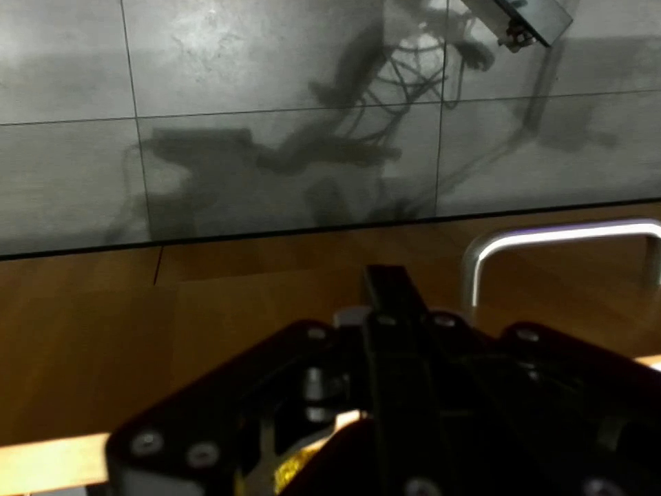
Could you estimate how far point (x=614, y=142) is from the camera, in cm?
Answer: 116.8 centimeters
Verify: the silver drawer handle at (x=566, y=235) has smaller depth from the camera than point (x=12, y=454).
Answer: No
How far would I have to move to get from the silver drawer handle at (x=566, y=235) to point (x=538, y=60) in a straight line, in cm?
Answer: 98.8 centimeters
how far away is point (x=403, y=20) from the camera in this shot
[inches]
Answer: 40.4 inches
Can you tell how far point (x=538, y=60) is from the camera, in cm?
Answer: 108.2 centimeters
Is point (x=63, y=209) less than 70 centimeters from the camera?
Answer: No
